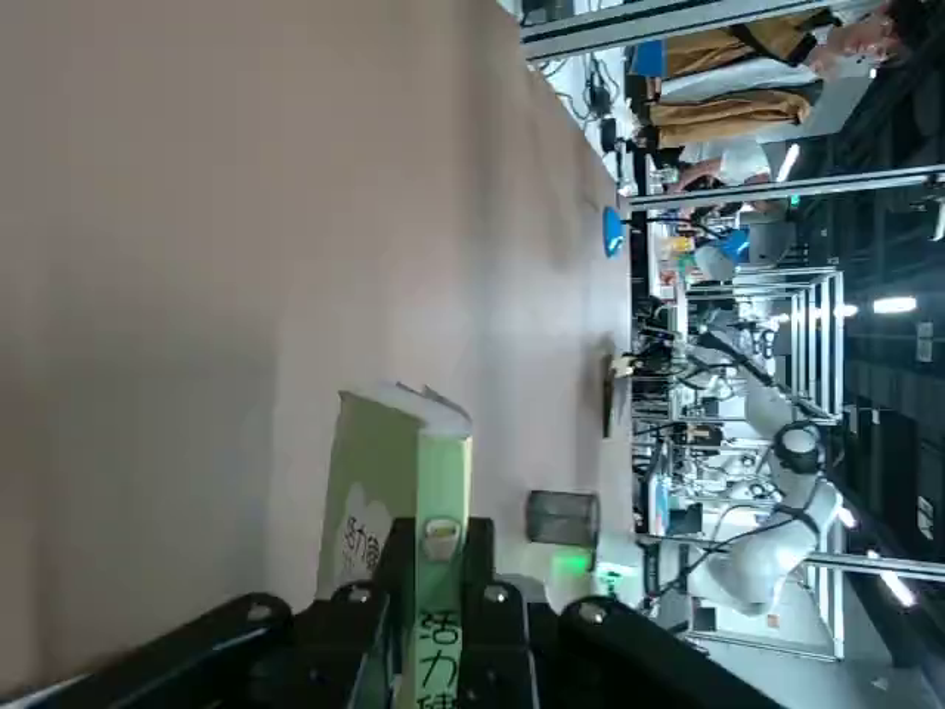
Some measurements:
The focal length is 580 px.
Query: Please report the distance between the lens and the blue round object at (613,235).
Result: 59.8 inches.
